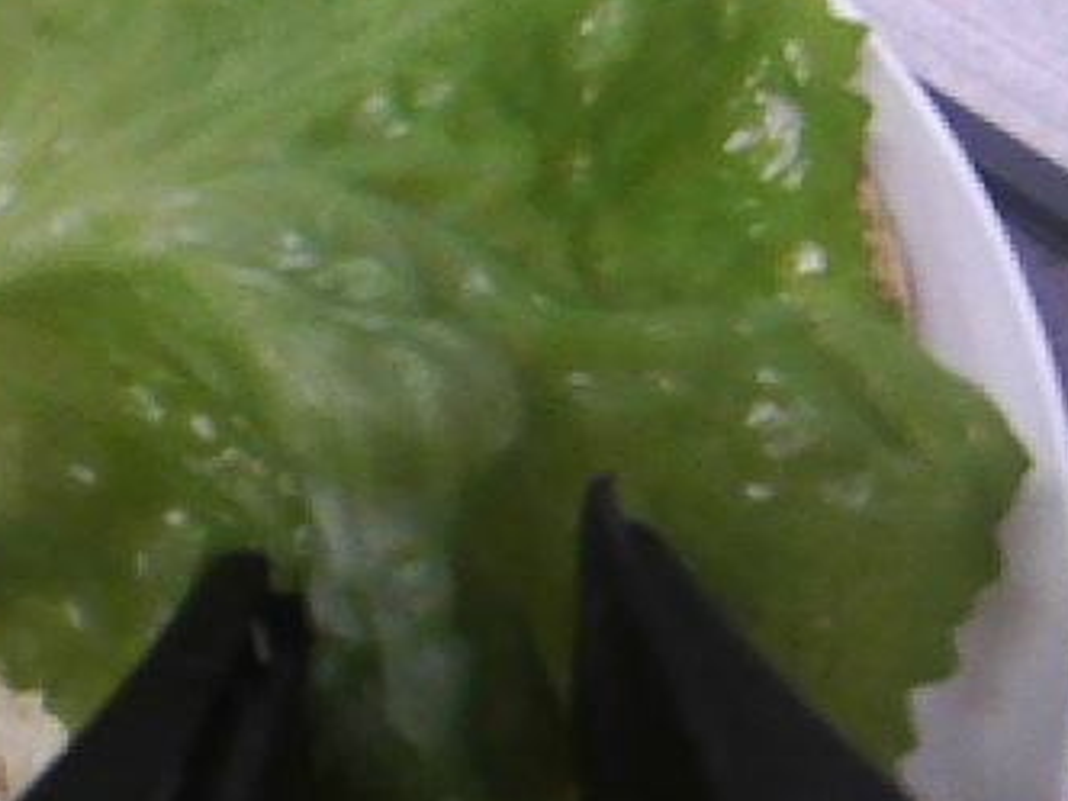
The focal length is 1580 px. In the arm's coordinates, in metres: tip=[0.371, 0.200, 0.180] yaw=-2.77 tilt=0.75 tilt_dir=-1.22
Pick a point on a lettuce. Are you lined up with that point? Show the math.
Lettuce: pixel (197, 172)
Where the gripper would land if it went straight down: (449, 664)
Gap right in the picture ≈ -0.018 m
Gap up in the picture ≈ 0.034 m
Picture right, in the arm's axes = (cos(yaw), sin(yaw)) = (cos(-2.77), sin(-2.77)) = (-0.932, -0.363)
Picture up, in the arm's axes = (-sin(yaw), cos(yaw)) = (0.363, -0.932)
Move = gap right * picture right + gap up * picture up = -0.018 * (-0.932, -0.363) + 0.034 * (0.363, -0.932) = (0.029, -0.025) m
Target = tip + move = (0.371, 0.200) + (0.029, -0.025) = (0.400, 0.175) m
Distance to move = sqrt(0.029^2 + (-0.025)^2) = 0.038 m
Lined up (within 0.02 m)? 0.038 >= 0.02, so no
